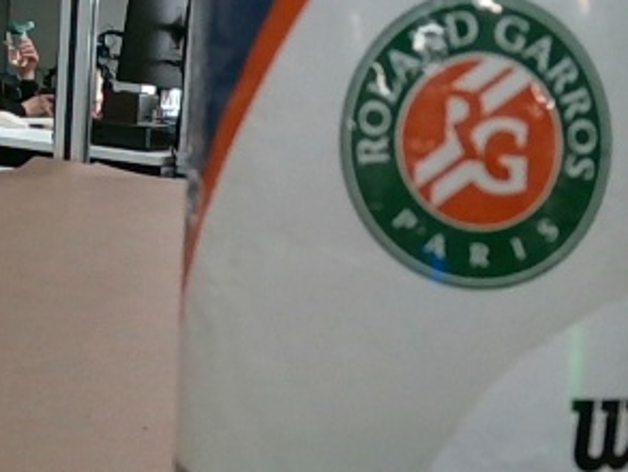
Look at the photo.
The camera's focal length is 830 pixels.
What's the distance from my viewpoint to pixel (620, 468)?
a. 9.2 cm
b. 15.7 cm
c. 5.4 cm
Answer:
a.
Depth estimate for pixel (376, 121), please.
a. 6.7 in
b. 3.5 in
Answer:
b.
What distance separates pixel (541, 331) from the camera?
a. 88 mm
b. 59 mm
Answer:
a.
